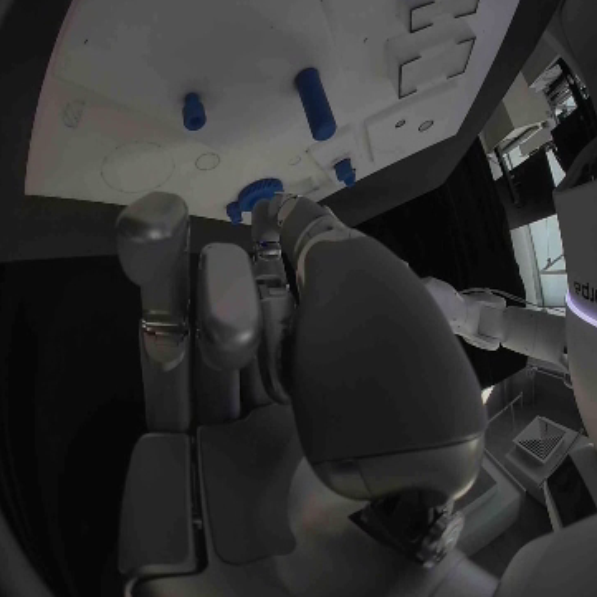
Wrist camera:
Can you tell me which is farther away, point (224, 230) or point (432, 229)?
point (432, 229)
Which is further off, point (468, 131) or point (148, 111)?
point (468, 131)
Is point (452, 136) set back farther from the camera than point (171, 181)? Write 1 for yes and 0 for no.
1
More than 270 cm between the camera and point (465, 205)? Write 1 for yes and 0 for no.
0
